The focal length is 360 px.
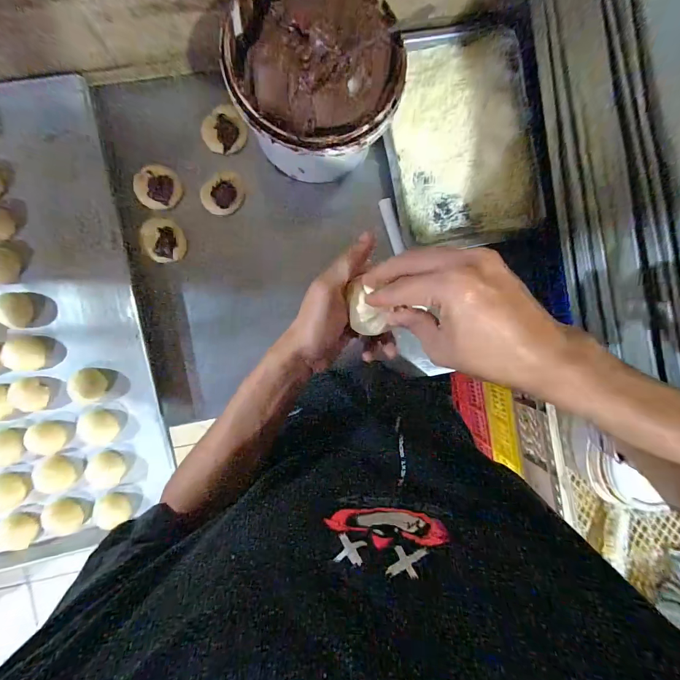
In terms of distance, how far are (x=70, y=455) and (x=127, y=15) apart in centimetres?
65.1

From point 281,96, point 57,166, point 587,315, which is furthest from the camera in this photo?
point 57,166

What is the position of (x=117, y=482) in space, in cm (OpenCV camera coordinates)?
(-36.5, 23.4, 59.8)

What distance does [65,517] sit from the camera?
575 millimetres

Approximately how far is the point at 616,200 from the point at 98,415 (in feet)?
2.586

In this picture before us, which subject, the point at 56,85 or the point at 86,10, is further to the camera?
the point at 56,85

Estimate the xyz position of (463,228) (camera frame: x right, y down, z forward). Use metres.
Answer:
(0.221, -0.200, 0.641)

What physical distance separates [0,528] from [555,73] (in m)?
1.086

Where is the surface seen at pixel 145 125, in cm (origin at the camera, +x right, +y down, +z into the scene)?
(-33.3, -36.8, 61.0)

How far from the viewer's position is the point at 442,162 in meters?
0.609

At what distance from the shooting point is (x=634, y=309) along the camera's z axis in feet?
1.373

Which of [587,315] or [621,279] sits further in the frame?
[587,315]

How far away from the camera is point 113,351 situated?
597mm

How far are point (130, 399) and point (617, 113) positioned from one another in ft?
2.568

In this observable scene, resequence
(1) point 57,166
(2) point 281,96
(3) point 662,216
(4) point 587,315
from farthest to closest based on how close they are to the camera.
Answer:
1. (1) point 57,166
2. (4) point 587,315
3. (2) point 281,96
4. (3) point 662,216

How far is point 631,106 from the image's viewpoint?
0.389m

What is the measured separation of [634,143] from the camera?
0.392 metres

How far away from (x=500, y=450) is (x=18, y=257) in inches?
42.18

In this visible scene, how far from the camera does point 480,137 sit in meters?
0.587

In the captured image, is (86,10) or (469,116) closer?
(86,10)

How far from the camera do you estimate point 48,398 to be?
58.4cm

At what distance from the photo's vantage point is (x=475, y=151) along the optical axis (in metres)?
0.597

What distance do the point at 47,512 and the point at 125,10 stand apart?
74.6 centimetres
